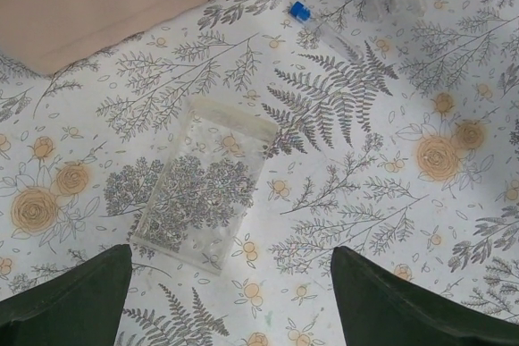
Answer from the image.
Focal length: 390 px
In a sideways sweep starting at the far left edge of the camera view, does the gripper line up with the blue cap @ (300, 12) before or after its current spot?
after
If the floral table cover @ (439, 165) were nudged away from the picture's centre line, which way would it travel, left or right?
right
